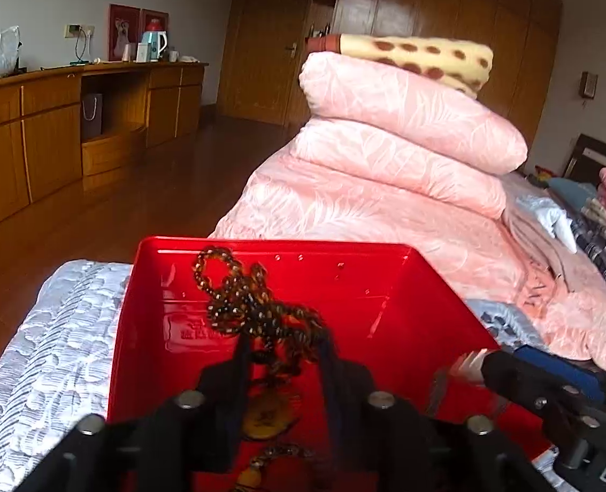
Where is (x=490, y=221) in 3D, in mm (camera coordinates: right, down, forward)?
(539, -76, 834)

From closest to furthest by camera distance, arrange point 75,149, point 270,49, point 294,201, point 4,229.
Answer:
point 294,201, point 4,229, point 75,149, point 270,49

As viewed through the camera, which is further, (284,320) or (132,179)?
(132,179)

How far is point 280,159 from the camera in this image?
851 mm

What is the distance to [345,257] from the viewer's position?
301 millimetres

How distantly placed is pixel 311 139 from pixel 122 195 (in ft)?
3.829

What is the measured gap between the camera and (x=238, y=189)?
6.173ft

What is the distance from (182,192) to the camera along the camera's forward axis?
5.556 ft

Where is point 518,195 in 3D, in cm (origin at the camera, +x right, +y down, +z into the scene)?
(93.5, -22.7, 119.8)

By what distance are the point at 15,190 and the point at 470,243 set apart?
1687 millimetres

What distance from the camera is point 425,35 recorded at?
258.4cm

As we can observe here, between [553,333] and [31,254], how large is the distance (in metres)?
1.800

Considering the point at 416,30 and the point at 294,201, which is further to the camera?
the point at 416,30

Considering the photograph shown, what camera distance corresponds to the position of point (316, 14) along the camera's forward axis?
9.472 ft

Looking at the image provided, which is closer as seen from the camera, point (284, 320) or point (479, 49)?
point (284, 320)

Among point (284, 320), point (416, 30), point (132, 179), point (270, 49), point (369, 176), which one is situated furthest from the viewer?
point (270, 49)

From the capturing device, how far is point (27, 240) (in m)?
1.030

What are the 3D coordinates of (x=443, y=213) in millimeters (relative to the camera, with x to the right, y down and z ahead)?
(365, -86, 797)

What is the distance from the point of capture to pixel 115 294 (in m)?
0.262

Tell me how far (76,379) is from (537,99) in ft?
12.930

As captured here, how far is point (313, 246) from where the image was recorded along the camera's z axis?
0.286 metres

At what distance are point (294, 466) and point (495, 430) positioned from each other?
15.0cm

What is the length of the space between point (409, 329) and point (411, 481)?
0.889 feet
